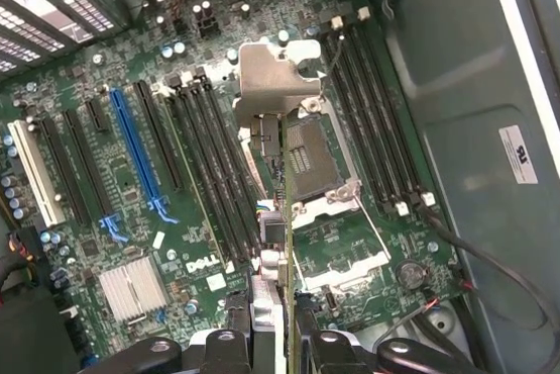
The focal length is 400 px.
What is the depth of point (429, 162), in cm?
30.0
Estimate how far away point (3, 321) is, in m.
0.248
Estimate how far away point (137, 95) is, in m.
0.309
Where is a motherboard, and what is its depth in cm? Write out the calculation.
Location: (139, 179)
Opposite edges: (37, 232), (409, 113)
Apparent size = √((409 − 37)² + (232 − 113)²) = 391 px
Real size ≈ 30.8 cm
Distance from the camera = focal length × real size ÷ apparent size = 400 × 30.8 ÷ 391 = 31.5 cm
